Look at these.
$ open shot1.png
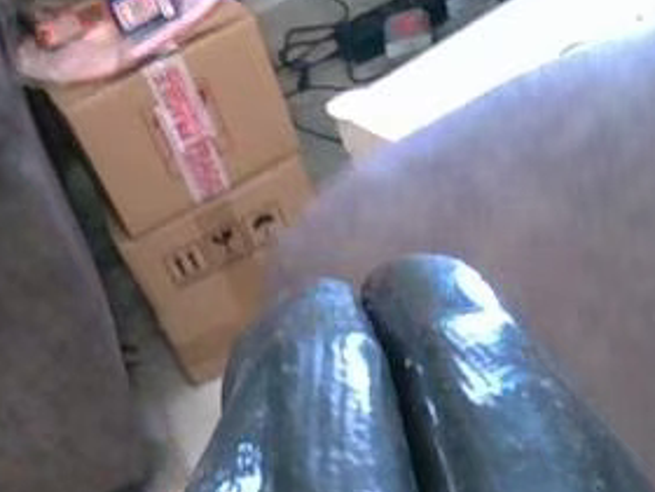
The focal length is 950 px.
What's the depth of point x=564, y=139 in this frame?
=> About 0.386 metres.
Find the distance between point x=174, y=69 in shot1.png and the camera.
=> About 1.011 metres.
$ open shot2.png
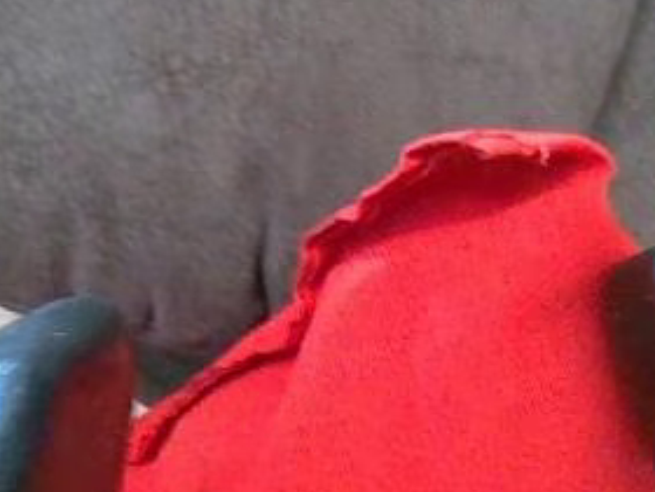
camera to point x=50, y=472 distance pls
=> About 0.064 metres.
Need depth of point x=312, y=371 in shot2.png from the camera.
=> About 0.106 metres.
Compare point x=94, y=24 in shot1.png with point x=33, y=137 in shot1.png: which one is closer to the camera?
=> Point x=33, y=137 in shot1.png.
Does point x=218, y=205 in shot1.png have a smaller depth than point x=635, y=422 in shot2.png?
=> No.
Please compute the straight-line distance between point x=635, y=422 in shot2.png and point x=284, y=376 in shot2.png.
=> About 0.040 metres.
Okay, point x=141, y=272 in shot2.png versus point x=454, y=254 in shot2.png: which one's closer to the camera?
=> Point x=454, y=254 in shot2.png.
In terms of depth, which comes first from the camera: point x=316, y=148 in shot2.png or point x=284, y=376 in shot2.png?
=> Point x=284, y=376 in shot2.png.
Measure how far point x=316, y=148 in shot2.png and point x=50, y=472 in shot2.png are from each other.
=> About 0.120 metres.
